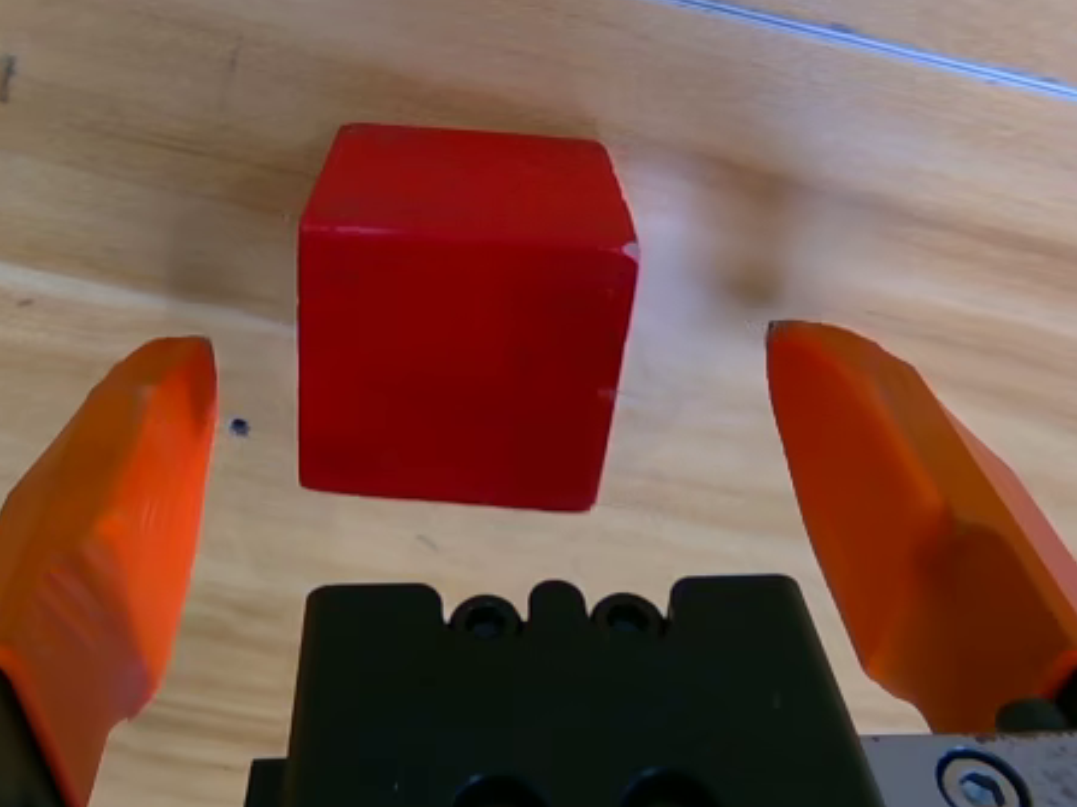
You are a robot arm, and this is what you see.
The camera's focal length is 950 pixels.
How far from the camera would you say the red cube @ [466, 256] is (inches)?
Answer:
Close to 4.3 inches.
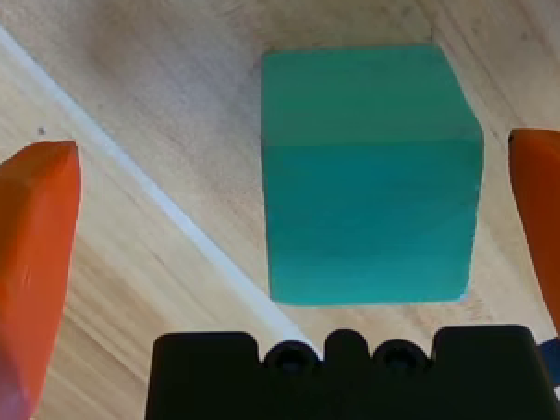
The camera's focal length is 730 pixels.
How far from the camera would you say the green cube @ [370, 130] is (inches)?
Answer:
Close to 5.3 inches.
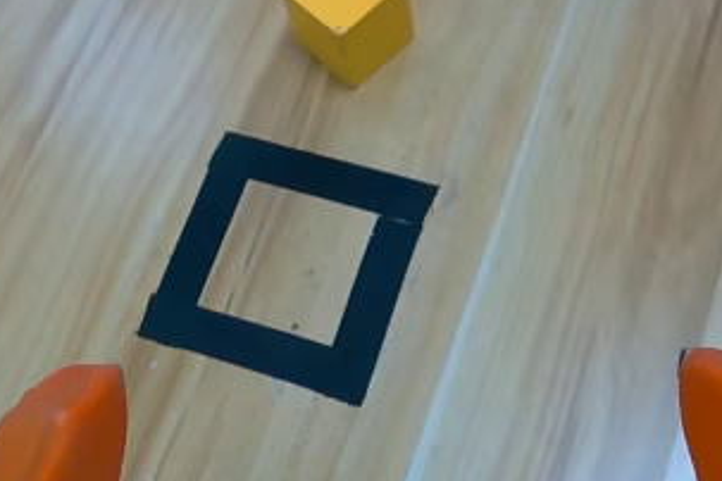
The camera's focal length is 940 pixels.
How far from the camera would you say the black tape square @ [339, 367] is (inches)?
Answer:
Close to 15.1 inches.
